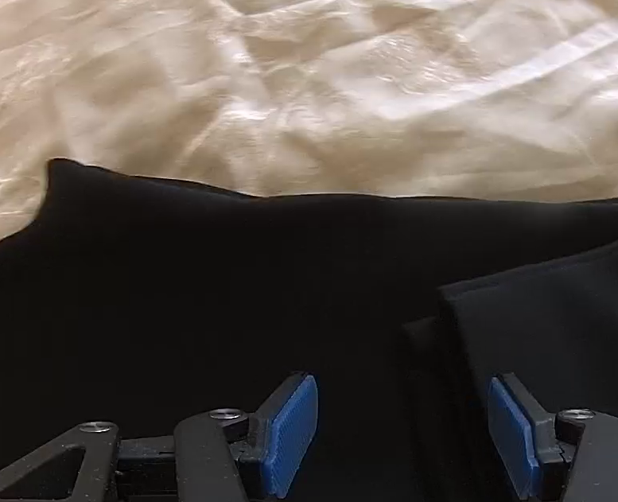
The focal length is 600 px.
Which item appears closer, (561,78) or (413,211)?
(413,211)

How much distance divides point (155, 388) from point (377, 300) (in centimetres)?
8.9

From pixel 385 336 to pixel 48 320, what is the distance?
13.7 cm

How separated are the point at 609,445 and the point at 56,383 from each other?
198 mm

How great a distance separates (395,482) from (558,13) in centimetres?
25.9

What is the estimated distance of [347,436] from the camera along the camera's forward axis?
0.656 feet

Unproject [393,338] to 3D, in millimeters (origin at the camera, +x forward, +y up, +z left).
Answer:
(209, -32, -30)

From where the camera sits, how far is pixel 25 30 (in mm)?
303

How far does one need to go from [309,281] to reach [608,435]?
0.477 feet

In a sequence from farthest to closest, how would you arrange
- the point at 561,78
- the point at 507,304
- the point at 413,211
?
the point at 561,78 > the point at 413,211 > the point at 507,304

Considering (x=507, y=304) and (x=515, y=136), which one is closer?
(x=507, y=304)

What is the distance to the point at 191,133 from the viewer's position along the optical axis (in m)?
0.270

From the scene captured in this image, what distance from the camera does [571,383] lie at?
0.556ft

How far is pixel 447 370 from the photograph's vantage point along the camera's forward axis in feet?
0.659

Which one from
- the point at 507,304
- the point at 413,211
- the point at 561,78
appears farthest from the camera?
the point at 561,78

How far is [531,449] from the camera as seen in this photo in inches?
3.57

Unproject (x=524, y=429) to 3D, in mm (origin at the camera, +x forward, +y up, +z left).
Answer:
(96, -32, -38)

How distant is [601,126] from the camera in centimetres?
25.3

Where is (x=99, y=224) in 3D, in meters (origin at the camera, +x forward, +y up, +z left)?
(0.240, 0.011, 0.090)

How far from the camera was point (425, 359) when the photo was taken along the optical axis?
20.4 cm

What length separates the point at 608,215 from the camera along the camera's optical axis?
0.719 ft

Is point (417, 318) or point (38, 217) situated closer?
point (417, 318)

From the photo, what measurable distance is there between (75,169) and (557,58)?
0.246m
